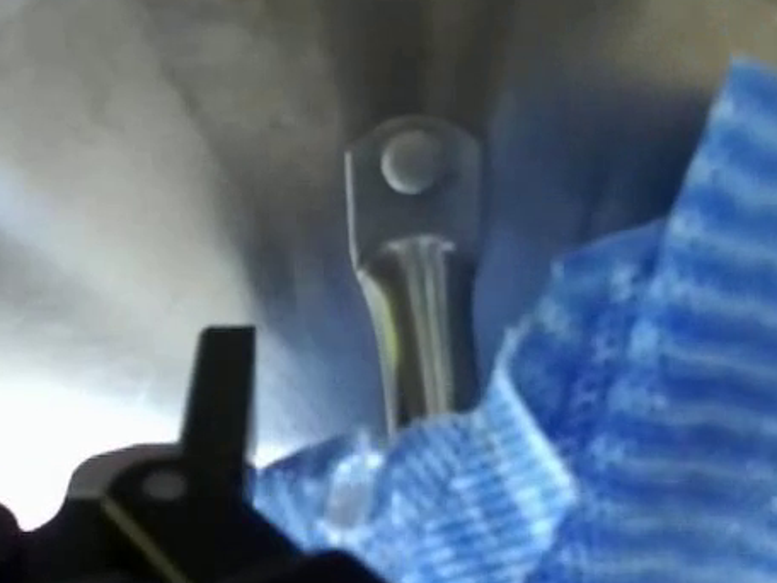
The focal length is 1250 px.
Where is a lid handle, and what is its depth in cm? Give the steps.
Pixel: (420, 290)
Edges: (409, 118), (431, 414)
Size in pixels = sqrt((431 - 409)**2 + (414 - 118)**2) = 297 px
Physical size ~ 4.0 cm
Distance = focal length * physical size / size in pixels = 1250 * 4.0 / 297 = 16.8 cm
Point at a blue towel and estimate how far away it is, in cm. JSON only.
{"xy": [704, 423], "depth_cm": 15.7}
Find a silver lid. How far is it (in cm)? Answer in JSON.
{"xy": [159, 118], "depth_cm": 17.3}
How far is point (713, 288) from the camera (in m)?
0.156
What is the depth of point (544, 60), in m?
0.168
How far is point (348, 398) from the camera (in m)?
0.184
